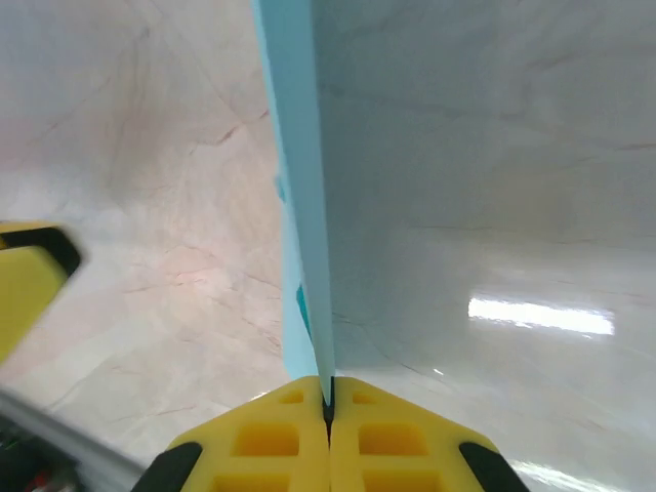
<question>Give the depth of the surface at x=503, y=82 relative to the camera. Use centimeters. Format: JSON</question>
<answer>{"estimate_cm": 10.5}</answer>
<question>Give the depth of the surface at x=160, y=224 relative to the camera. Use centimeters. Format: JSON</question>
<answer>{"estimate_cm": 20.2}</answer>
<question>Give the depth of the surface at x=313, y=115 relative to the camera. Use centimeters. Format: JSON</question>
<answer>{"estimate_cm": 13.8}</answer>
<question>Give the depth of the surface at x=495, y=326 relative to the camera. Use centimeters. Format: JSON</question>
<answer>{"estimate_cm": 12.8}</answer>
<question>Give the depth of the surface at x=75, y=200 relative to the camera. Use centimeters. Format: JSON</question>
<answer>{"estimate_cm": 23.8}</answer>
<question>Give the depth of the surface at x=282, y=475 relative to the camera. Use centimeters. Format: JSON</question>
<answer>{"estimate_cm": 5.6}</answer>
